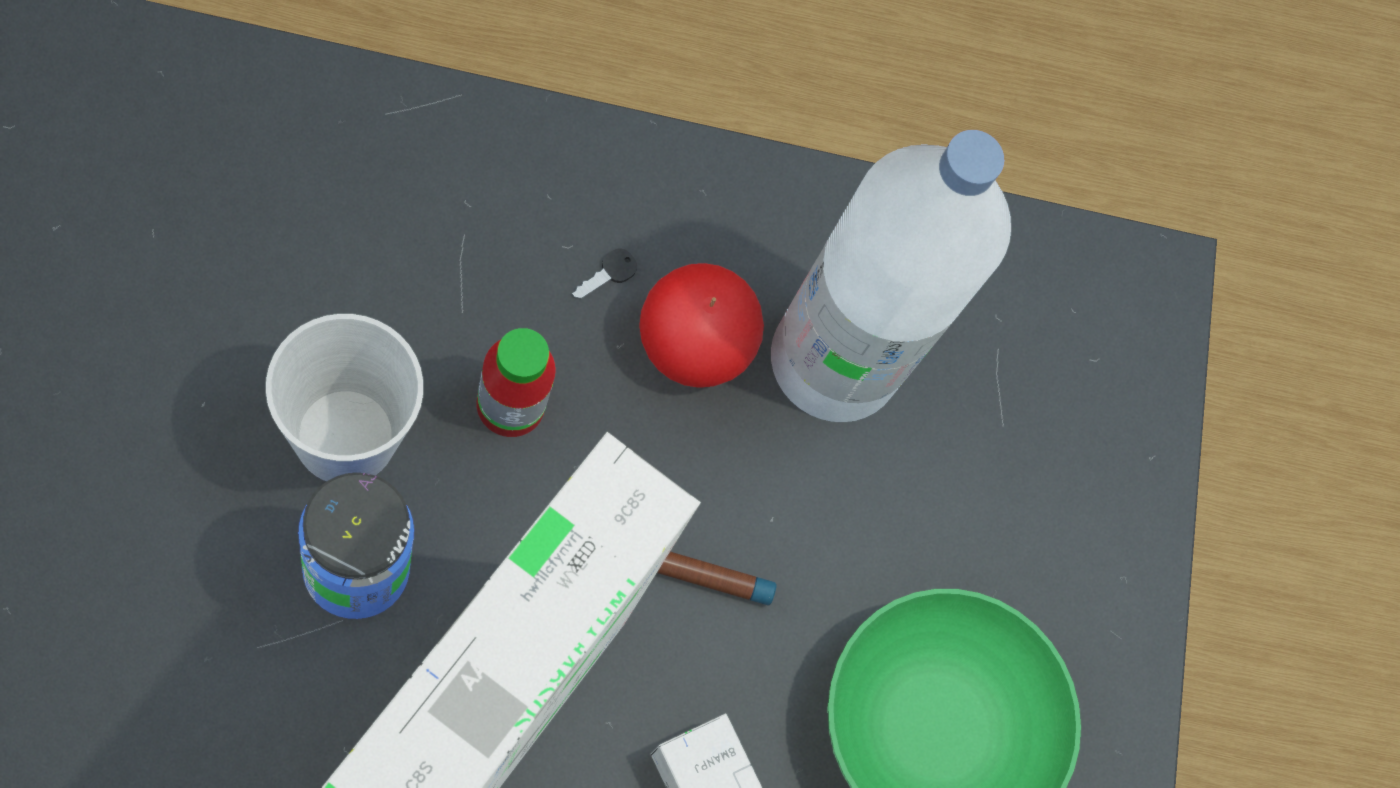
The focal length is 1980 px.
Tell me the distance between the camera and point (783, 327). Measure in centimeters. Format: JSON
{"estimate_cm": 125.5}
Measure how far the bowl at (952, 698) and the bottle at (893, 276) are from each other. Measure in centimeters. Format: JSON
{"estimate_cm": 30.9}
Is the cup at (344, 393) more remote from the camera than the bottle at (893, 276)? Format: JSON
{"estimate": true}
Give the depth of the bowl at (952, 698) relative to the camera. Measure in centimeters. Format: JSON
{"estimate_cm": 123.5}
the depth at point (396, 357)? Measure in centimeters. Format: JSON
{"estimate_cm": 116.8}
